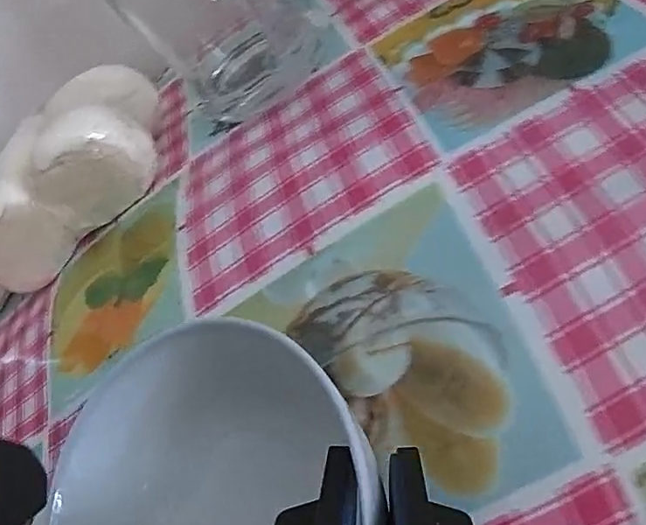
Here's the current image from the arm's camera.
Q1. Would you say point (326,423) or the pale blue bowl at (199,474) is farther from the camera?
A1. pale blue bowl at (199,474)

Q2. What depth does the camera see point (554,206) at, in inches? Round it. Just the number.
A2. 7

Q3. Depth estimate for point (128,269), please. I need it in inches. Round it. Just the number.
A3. 11

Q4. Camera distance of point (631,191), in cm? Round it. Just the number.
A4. 15

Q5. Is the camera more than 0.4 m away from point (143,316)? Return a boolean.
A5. false

